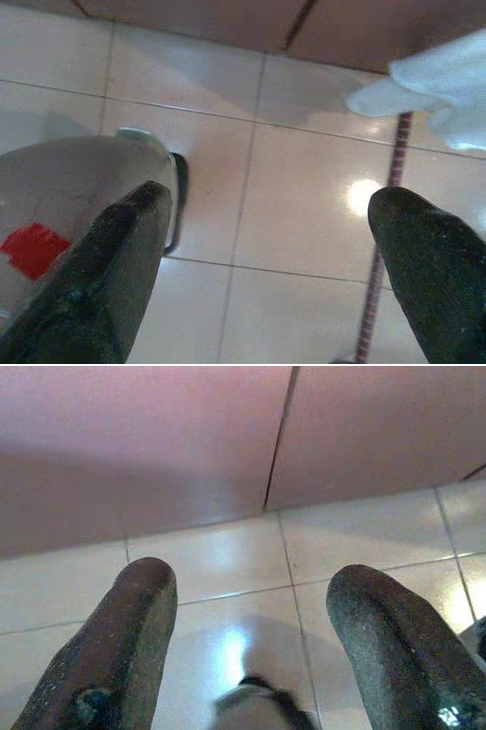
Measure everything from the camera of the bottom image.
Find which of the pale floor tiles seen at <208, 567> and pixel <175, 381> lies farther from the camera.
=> The pale floor tiles seen at <208, 567>
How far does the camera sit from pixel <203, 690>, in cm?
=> 65.6 cm
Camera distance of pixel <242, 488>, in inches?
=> 20.1 in
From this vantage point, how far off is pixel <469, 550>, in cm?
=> 64.7 cm
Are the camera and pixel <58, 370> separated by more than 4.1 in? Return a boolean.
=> True
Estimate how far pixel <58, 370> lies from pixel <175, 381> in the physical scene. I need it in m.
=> 0.074 m
